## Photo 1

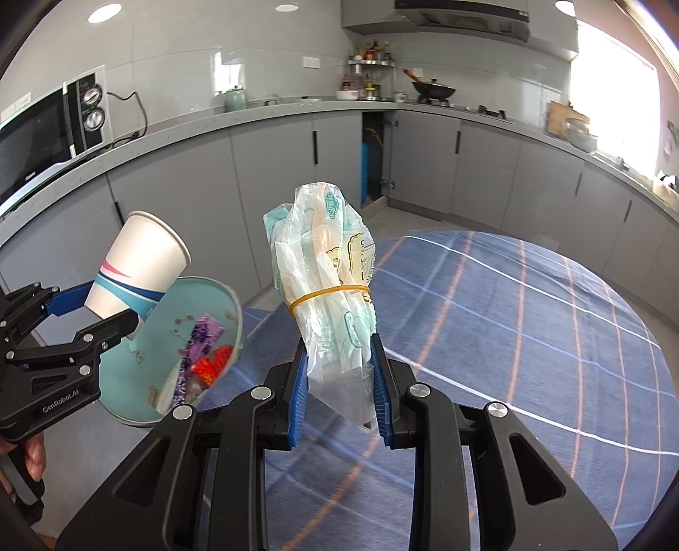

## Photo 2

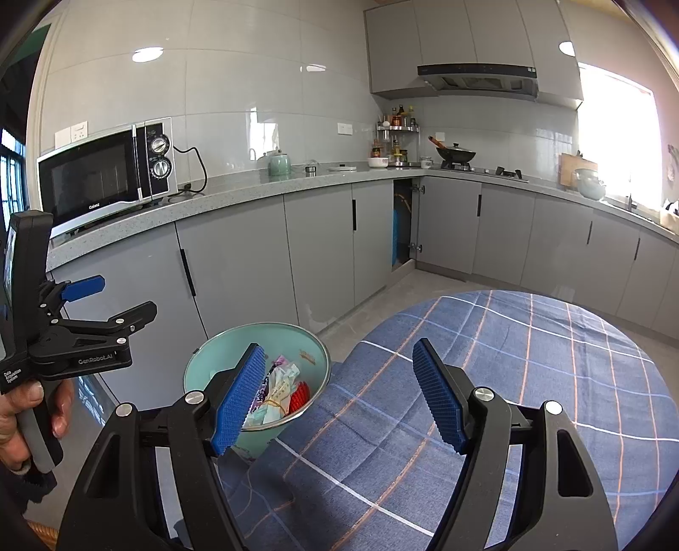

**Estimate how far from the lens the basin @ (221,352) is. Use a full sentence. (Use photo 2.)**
The z-distance from the camera to the basin @ (221,352) is 40.8cm.

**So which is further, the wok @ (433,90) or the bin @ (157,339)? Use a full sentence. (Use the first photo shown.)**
Of the wok @ (433,90) and the bin @ (157,339), the one with the larger depth is the wok.

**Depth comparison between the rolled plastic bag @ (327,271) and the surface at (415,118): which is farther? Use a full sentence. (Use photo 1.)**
Measured from the camera, the farther of the rolled plastic bag @ (327,271) and the surface at (415,118) is the surface at (415,118).

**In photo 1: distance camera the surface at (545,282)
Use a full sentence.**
The surface at (545,282) is at a depth of 27.5cm.

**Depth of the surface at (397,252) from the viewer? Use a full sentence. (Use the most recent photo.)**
The surface at (397,252) is at a depth of 193.4cm.

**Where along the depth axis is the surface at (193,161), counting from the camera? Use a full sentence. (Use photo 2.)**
Measured from the camera, the surface at (193,161) is 106.0cm away.

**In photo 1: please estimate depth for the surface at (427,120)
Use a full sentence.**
The distance between the lens and the surface at (427,120) is 134.1cm.

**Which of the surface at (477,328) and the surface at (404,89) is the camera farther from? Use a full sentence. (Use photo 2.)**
When the surface at (477,328) and the surface at (404,89) are compared by camera distance, the farther is the surface at (404,89).

